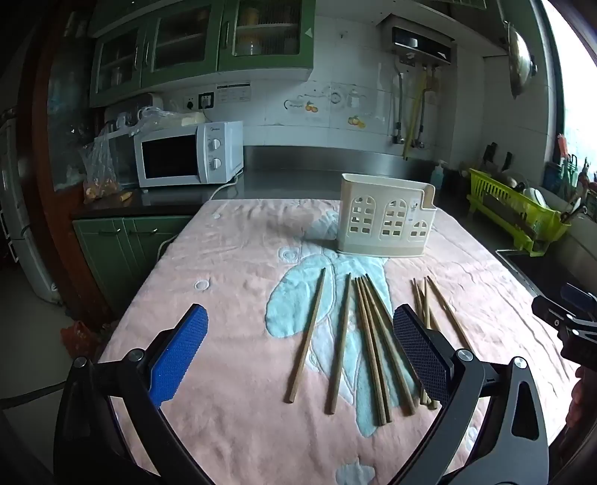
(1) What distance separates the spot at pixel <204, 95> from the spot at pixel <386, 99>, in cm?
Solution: Around 95 cm, point to point.
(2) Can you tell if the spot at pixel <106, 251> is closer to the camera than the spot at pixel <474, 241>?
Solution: No.
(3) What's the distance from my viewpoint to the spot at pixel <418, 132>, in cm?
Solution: 106 cm, roughly.
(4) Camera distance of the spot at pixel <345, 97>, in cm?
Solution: Around 100 cm.
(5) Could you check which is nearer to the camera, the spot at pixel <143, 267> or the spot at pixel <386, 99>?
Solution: I'd say the spot at pixel <143, 267>.
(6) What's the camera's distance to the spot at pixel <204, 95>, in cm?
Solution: Roughly 94 cm.
